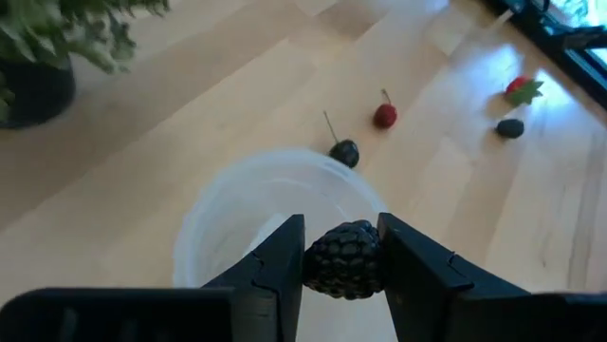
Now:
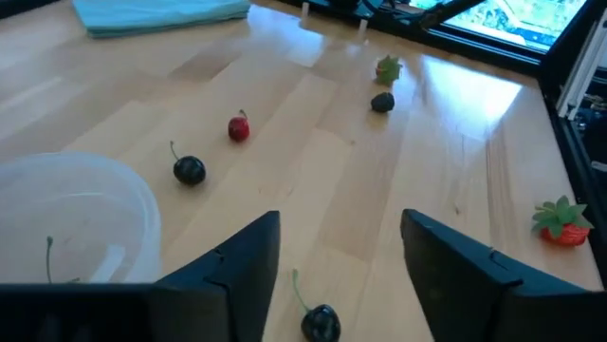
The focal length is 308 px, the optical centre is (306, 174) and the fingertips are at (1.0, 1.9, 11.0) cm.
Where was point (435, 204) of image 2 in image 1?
[528, 253]
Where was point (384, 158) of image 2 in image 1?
[497, 190]
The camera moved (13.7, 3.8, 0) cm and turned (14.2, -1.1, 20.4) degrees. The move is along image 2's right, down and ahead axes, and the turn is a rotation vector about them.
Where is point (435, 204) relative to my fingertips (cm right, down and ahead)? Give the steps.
In image 1: (528, 253)
Lens distortion: small
With the camera's turn undone = (528, 253) rotated by (-14.2, 1.1, -20.4) degrees = (581, 247)
Parallax in x = 581 - 435 = 146 px
Pixels from centre = 581 - 306 = 275 px
Depth = (focal length · move right - pixels from centre · move ahead) / parallax = (308 · 13.7 - 275 · 0) / 146 = (4219.6 - 0) / 146 = 4219.6 / 146 = 28.9 cm
Right of the camera = (x - centre x) · depth / focal length = (435 - 306) · 28.9 / 308 = 12.1 cm
Down from the camera = (y - centre y) · depth / focal length = (204 - 174) · 28.9 / 308 = 2.8 cm
Offset = (right, down, depth) - fingertips = (12.1, 2.8, 28.9) - (1.0, 1.9, 11.0) = (11.1, 0.9, 17.9) cm
Would the fingertips close on that exact spot? no
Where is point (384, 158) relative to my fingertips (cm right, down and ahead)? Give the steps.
In image 1: (497, 190)
Lens distortion: small
With the camera's turn undone = (497, 190) rotated by (-14.2, 1.1, -20.4) degrees = (515, 196)
Parallax in x = 515 - 384 = 131 px
Pixels from centre = 515 - 306 = 209 px
Depth = (focal length · move right - pixels from centre · move ahead) / parallax = (308 · 13.7 - 209 · 0) / 131 = (4219.6 - 0) / 131 = 4219.6 / 131 = 32.2 cm
Right of the camera = (x - centre x) · depth / focal length = (384 - 306) · 32.2 / 308 = 8.2 cm
Down from the camera = (y - centre y) · depth / focal length = (158 - 174) · 32.2 / 308 = -1.7 cm
Offset = (right, down, depth) - fingertips = (8.2, -1.7, 32.2) - (1.0, 1.9, 11.0) = (7.2, -3.6, 21.2) cm
Would the fingertips close on that exact spot? no
